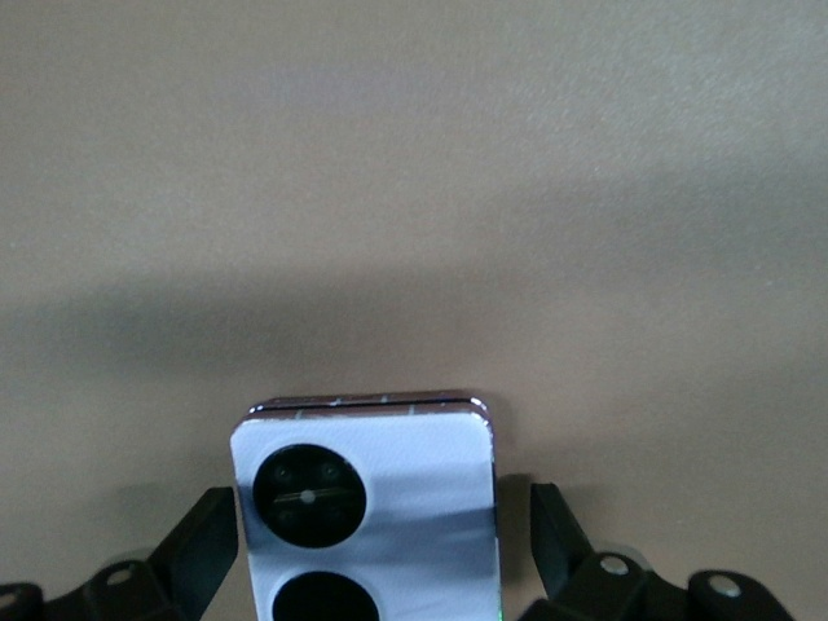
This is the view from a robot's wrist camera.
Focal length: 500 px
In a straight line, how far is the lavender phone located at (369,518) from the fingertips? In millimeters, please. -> 30
